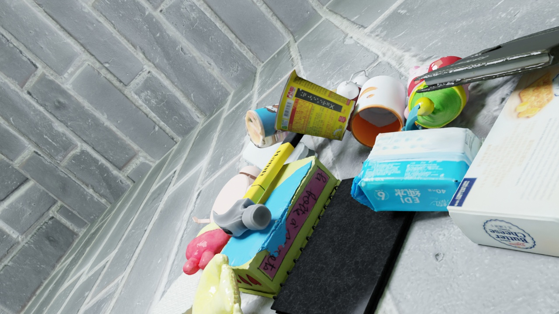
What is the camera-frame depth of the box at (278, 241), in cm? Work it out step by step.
Edges: (326, 168), (239, 286)
Real span across the line of sight ≈ 23.7 cm
Apparent span = √((326 - 239)² + (286 - 168)²) = 147 px
Focal length ≈ 400 px
Depth = focal length × real span / apparent span = 400 × 23.7 / 147 = 64.5 cm
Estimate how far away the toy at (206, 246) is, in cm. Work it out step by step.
Edges: (222, 229), (182, 270)
Real span across the line of sight ≈ 9.9 cm
Apparent span = √((222 - 182)² + (270 - 229)²) = 57 px
Depth = focal length × real span / apparent span = 400 × 9.9 / 57 = 69.5 cm
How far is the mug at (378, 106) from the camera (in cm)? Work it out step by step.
Edges: (372, 77), (372, 147)
Real span across the line of sight ≈ 11.7 cm
Apparent span = 147 - 77 = 70 px
Depth = focal length × real span / apparent span = 400 × 11.7 / 70 = 66.9 cm
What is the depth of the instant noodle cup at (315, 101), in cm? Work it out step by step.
Edges: (280, 98), (348, 122)
Real span across the line of sight ≈ 11.9 cm
Apparent span = √((348 - 280)² + (122 - 98)²) = 72 px
Depth = focal length × real span / apparent span = 400 × 11.9 / 72 = 66.1 cm
